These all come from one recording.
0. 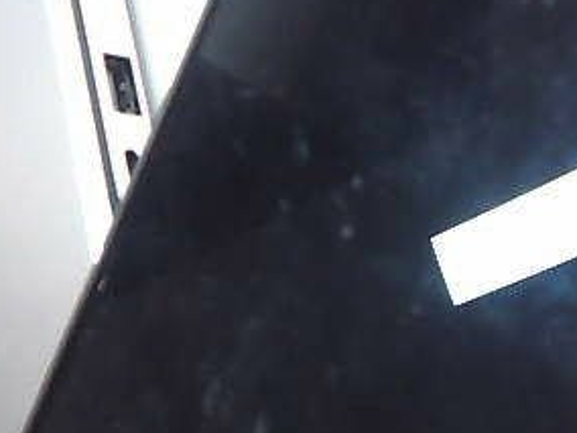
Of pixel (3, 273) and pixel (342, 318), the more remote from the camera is pixel (3, 273).
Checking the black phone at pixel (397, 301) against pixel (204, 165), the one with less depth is the black phone at pixel (397, 301).
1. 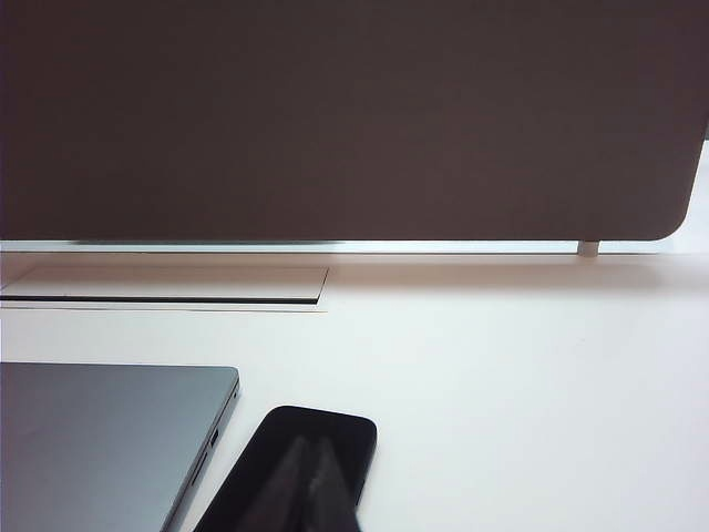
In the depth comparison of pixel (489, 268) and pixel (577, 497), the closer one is pixel (577, 497).
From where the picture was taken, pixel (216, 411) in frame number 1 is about 13.8 inches away.
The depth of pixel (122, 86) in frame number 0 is 6.8 inches.
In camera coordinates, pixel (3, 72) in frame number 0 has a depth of 7.5 inches.
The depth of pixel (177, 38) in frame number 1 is 21.1 inches.
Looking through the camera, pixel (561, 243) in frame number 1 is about 26.0 inches away.
